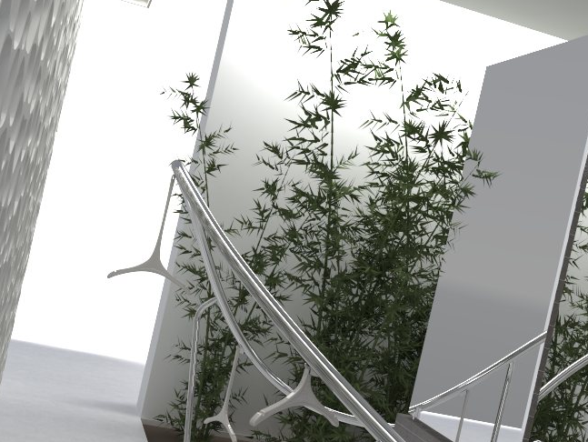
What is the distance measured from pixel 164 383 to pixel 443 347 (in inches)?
138

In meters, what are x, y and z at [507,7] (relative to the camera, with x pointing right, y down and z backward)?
(1.69, -1.69, -6.51)

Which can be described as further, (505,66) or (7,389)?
(7,389)

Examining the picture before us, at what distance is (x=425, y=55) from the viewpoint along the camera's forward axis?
767 cm

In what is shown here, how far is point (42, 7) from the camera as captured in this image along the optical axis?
205 centimetres

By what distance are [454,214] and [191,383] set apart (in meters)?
1.91

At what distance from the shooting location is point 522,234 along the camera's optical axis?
383 centimetres

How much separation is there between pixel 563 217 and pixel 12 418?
450 centimetres

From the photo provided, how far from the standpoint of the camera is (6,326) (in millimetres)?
4125

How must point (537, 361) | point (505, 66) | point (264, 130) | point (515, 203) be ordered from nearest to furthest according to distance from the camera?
point (537, 361) → point (515, 203) → point (505, 66) → point (264, 130)

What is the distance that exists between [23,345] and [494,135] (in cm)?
659

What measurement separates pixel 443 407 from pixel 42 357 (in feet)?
18.7

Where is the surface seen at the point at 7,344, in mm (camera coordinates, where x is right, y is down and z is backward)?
(-1749, 752, -4838)

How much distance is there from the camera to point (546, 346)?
3.47 m

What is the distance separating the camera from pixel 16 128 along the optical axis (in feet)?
6.98

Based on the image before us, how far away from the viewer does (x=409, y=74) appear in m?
7.64

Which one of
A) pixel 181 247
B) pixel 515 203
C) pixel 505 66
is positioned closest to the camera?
pixel 515 203

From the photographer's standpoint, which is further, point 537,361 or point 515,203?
point 515,203

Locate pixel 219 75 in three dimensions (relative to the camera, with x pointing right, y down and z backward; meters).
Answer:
(-0.66, -1.28, -7.15)

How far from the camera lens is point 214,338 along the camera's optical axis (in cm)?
695

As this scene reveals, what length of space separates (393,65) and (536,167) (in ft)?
12.9

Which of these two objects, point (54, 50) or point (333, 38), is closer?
point (54, 50)

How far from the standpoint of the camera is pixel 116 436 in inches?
249
